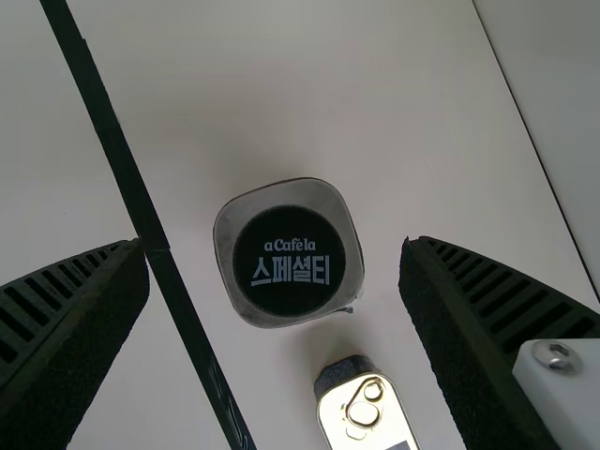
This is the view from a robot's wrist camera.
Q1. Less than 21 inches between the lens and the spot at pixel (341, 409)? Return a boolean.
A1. true

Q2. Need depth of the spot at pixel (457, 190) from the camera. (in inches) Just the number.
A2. 11.6

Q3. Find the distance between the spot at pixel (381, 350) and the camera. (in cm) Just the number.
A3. 29.1

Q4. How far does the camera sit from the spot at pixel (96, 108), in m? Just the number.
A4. 0.285

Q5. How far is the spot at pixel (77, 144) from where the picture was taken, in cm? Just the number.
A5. 28.4

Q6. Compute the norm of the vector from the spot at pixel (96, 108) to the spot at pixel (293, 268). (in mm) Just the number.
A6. 248

